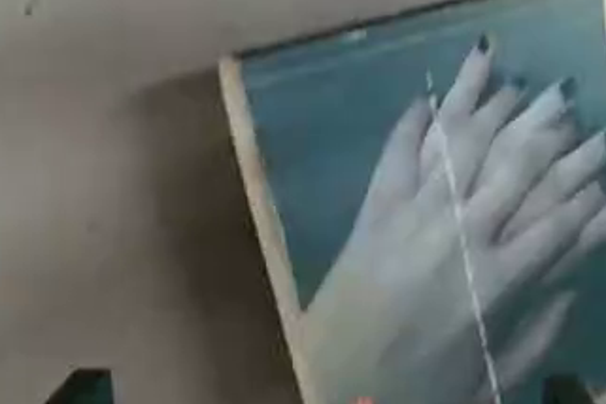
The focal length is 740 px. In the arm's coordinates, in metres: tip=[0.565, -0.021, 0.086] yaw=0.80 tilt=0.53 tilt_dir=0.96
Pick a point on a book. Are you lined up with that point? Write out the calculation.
Book: pixel (472, 240)
Going straight down, the gripper lands at: (208, 293)
Gap right in the image ≈ 0.086 m
Gap up in the image ≈ 0.013 m
Image right, in the arm's axes = (cos(yaw), sin(yaw)) = (cos(0.80), sin(0.80)) = (0.697, 0.717)
Image up, in the arm's axes = (-sin(yaw), cos(yaw)) = (-0.717, 0.697)
Move = gap right × image right + gap up × image up = 0.086 × (0.697, 0.717) + 0.013 × (-0.717, 0.697) = (0.051, 0.071) m
Goal = tip + move = (0.565, -0.021) + (0.051, 0.071) = (0.616, 0.050) m
Length of the move = √(0.051² + 0.071²) = 0.087 m
Lined up (within 0.02 m)? 0.087 ≥ 0.02, so no
